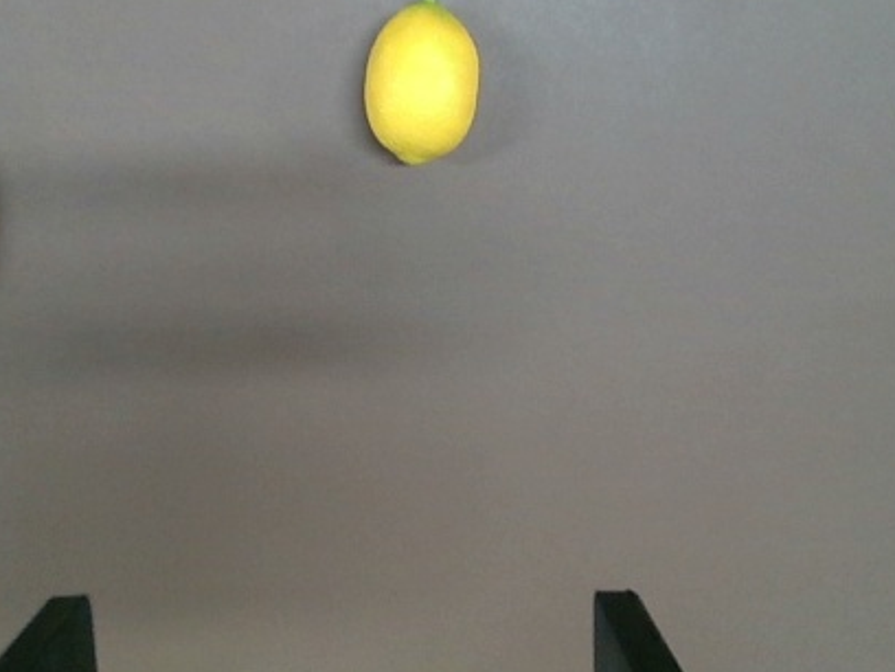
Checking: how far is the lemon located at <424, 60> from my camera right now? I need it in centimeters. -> 44.8 centimeters.
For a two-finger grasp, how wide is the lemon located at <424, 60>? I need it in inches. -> 2.3 inches.
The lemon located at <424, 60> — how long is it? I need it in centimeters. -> 8.7 centimeters.
